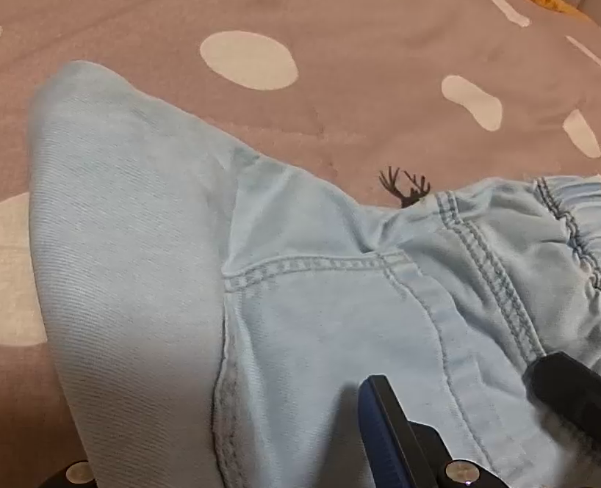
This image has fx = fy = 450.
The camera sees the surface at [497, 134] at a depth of 34cm.
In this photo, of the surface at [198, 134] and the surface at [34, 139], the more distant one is the surface at [198, 134].
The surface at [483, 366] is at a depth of 14cm.
